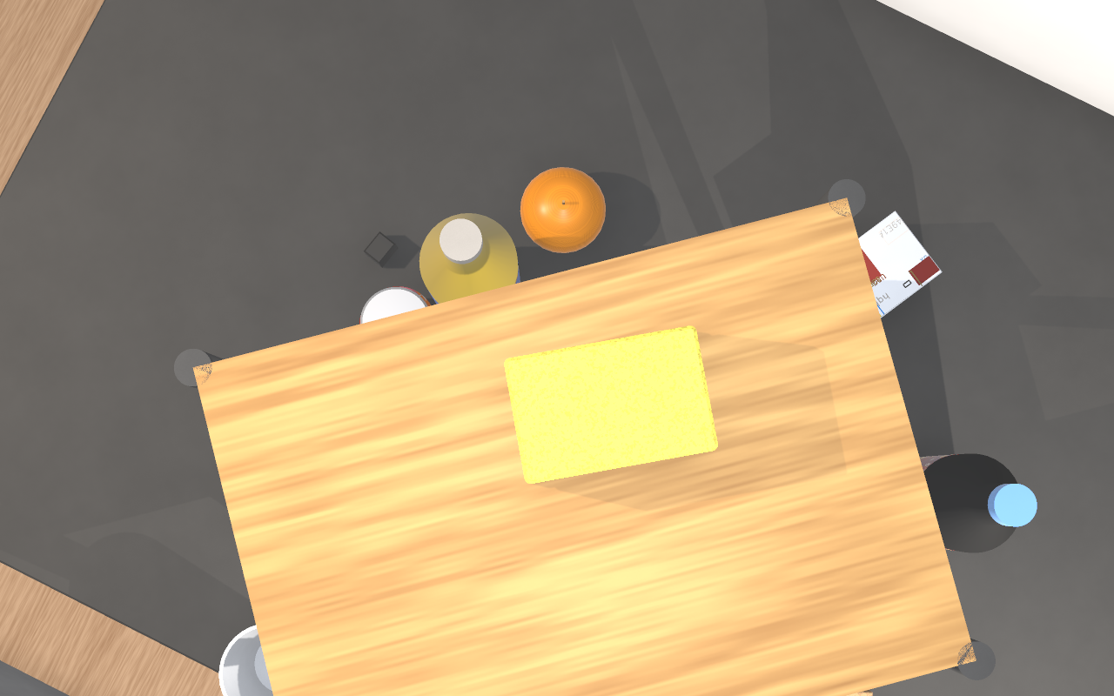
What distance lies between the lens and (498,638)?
0.92m

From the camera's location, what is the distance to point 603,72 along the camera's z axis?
147.5 cm

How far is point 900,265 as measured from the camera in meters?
1.38

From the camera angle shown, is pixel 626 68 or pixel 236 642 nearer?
pixel 236 642

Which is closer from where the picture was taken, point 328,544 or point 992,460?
point 328,544

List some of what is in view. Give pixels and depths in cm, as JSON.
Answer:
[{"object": "sponge", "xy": [610, 404], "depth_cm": 89.8}]

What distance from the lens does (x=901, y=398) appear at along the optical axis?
0.93 m

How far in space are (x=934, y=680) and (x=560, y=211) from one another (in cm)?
52.1

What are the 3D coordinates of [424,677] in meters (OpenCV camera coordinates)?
(-0.074, 0.183, 0.916)

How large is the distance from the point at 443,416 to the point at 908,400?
25.37 inches

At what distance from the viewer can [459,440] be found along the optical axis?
927 mm

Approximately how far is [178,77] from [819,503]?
802mm

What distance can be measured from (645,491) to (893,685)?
1.973 ft

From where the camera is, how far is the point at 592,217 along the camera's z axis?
140.5 centimetres

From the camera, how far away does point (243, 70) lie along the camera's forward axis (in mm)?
1473

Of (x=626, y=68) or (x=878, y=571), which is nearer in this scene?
(x=878, y=571)

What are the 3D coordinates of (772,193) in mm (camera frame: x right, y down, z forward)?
(192, -138, 1467)

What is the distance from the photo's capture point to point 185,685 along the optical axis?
7.048 feet
